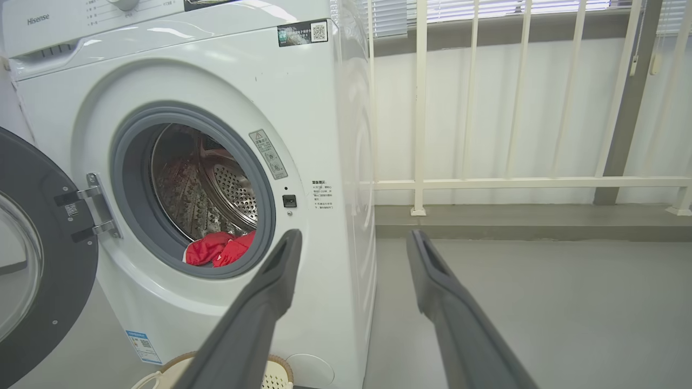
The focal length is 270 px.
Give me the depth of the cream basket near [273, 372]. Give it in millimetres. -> around 557 mm
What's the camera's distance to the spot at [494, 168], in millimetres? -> around 1328 mm
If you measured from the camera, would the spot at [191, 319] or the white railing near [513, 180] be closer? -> the spot at [191, 319]
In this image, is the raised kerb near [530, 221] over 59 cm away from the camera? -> yes
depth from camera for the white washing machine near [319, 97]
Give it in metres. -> around 0.366 m
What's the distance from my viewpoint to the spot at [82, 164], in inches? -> around 20.0 in
